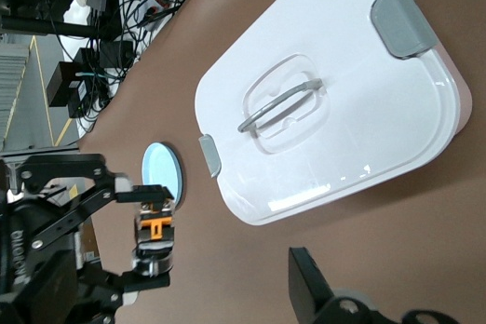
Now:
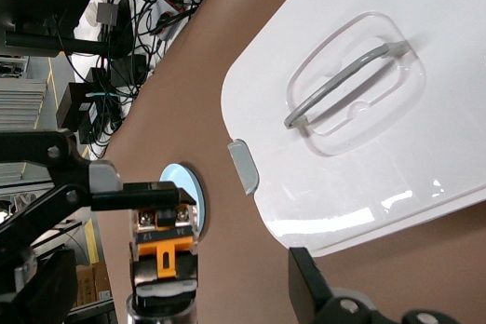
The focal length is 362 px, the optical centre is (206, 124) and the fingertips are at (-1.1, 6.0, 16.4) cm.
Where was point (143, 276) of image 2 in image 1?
[143, 238]
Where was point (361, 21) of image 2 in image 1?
[295, 59]
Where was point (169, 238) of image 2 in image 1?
[158, 217]
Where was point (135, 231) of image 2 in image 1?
[139, 213]
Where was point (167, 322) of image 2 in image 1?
[155, 263]
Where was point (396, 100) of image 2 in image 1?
[312, 119]
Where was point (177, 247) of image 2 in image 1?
[163, 222]
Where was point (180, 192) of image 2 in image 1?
[165, 192]
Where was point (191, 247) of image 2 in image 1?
[170, 222]
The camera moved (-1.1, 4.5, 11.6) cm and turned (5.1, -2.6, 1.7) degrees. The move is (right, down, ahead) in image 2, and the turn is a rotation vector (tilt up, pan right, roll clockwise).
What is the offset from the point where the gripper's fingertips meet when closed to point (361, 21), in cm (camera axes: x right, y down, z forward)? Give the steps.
Match in image 1: (295, 59)
Lens distortion: small
Without the rotation = (295, 59) rotated by (-5.1, 2.6, -1.7) degrees = (310, 88)
Disparity in y = 88 - 21 = 67 px
Pixels from centre = 88 - 124 = -36 px
Depth = (focal length * move down - pixels from centre * move ahead) / disparity = (362 * 4.5 - (-36) * 11.6) / 67 = (1629 - (-417.6)) / 67 = 2046.6 / 67 = 30.5 cm
Right of the camera ~ 13.3 cm
Down from the camera ~ -8.8 cm
Offset = (right, down, depth) - fingertips = (13.3, -8.8, 30.5) - (-1.1, 6.0, 16.4) = (14.4, -14.8, 14.1) cm
Between the fingers? no
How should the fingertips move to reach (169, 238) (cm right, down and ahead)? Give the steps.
Match in image 1: (158, 217)
Lens distortion: small, but the shift is too small to rely on once the turn is undone
Depth by eye ~ 19.6 cm
Right of the camera = (x - centre x) * depth / focal length = (169 - 206) * 19.6 / 362 = -2.0 cm
Down from the camera = (y - centre y) * depth / focal length = (238 - 124) * 19.6 / 362 = 6.2 cm
Offset = (right, down, depth) - fingertips = (-2.0, 6.2, 19.6) - (-1.1, 6.0, 16.4) = (-0.9, 0.2, 3.2) cm
Between the fingers? no
